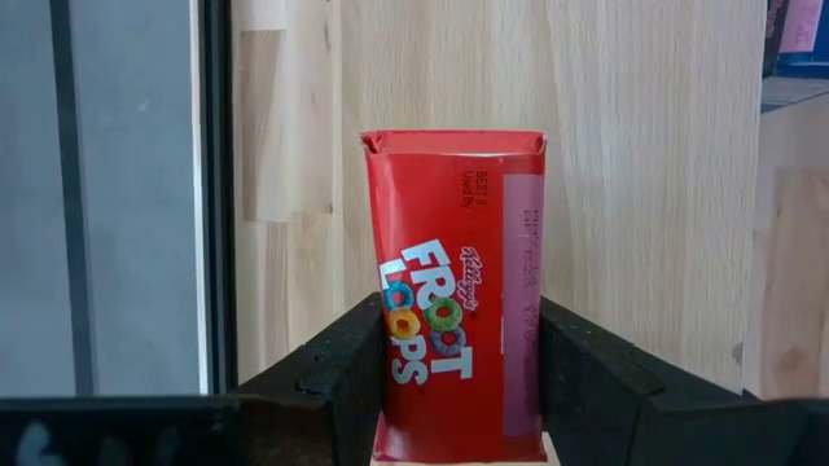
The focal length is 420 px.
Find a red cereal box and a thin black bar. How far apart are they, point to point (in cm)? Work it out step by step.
Red cereal box: at (456, 180), depth ≈ 8.6 cm
Thin black bar: at (214, 102), depth ≈ 37.0 cm
Gap in the image plane ≈ 21.7 cm
Depth gap = 37.0 - 8.6 = 28.4 cm
Distance = sqrt(gap in the image plane^2 + depth gap^2) = sqrt(21.7^2 + 28.4^2) = 35.7 cm
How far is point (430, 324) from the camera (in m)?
0.088
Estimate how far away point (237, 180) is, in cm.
38.7
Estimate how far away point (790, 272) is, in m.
0.317
